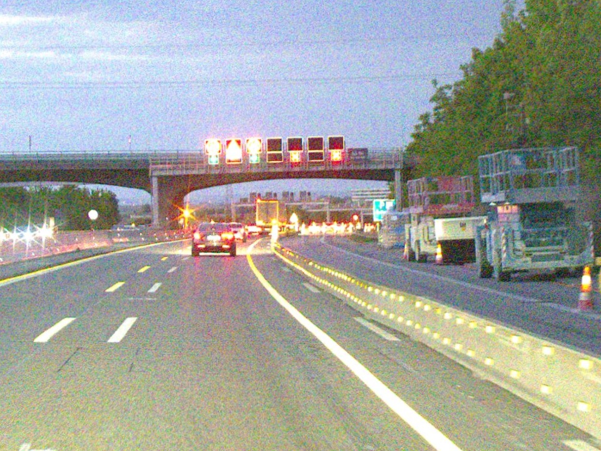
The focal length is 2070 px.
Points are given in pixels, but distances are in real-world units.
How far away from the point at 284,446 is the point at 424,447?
3.09 feet

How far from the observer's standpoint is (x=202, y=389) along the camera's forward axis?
1800 cm

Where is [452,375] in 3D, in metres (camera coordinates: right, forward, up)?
(1.44, 19.72, -1.41)

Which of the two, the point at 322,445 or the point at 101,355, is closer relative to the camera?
the point at 322,445

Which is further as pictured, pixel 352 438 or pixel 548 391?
pixel 548 391

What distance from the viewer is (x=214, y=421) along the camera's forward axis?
15.3 m

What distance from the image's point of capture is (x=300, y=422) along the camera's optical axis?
50.0 ft

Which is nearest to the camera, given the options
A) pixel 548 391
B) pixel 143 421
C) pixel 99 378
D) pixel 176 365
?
pixel 143 421

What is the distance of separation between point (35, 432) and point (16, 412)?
5.13ft

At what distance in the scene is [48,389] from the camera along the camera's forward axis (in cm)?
1778

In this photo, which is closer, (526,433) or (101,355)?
(526,433)

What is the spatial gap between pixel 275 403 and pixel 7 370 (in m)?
4.08

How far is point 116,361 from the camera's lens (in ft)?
69.4

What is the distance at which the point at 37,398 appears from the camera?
669 inches

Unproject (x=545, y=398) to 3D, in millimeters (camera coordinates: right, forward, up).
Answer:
(1977, 16852, -1386)

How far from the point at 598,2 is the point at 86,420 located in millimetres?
60128

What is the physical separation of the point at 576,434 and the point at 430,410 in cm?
202

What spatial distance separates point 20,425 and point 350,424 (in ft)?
7.90

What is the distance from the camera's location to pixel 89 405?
16.5 metres

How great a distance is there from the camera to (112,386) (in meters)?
18.4

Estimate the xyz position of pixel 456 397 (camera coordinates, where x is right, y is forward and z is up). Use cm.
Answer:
(132, 1749, -143)

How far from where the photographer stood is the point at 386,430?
48.5 feet

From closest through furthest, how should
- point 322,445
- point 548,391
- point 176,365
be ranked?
point 322,445, point 548,391, point 176,365
